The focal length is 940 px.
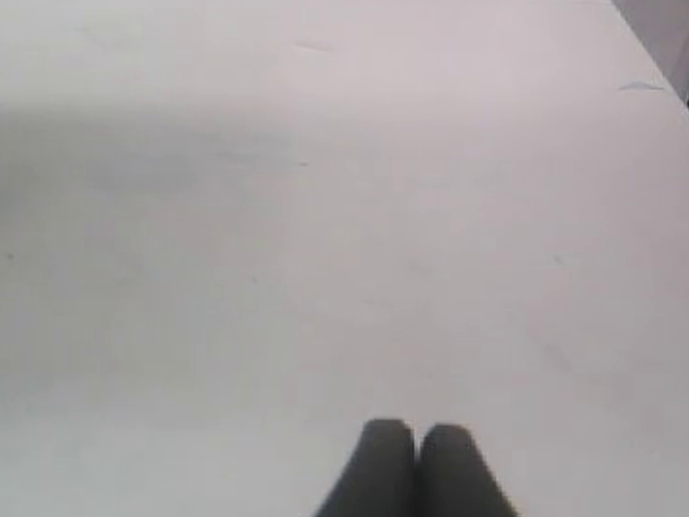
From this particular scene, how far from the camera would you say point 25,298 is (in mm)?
400

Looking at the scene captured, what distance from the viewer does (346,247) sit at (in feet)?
1.427

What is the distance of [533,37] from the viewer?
649 millimetres

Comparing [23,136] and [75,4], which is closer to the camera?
[23,136]

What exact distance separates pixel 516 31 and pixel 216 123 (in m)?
0.246

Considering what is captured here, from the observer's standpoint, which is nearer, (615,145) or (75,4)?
(615,145)

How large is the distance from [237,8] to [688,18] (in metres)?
0.436

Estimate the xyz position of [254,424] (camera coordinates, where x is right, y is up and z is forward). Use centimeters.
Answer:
(-3.2, -6.0, 34.4)

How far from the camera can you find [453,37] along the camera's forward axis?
64.3 centimetres

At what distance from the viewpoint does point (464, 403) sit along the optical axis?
1.162 ft

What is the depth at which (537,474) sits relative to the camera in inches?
12.86

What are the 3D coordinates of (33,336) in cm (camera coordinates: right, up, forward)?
(-12.1, -3.0, 38.1)

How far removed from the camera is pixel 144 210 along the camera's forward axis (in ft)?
1.494

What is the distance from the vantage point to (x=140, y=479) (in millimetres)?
323

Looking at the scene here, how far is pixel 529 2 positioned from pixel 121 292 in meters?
0.434

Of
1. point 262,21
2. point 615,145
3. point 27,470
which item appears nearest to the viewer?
point 27,470

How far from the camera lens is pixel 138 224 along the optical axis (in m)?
0.446

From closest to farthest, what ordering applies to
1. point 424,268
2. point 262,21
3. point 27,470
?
point 27,470, point 424,268, point 262,21

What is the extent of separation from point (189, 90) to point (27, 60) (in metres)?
0.104

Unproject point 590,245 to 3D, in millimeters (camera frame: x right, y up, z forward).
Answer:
(118, 6, 442)

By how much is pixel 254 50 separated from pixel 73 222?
214mm

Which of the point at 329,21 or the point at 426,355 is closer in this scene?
the point at 426,355

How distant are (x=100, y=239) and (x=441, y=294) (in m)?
0.156
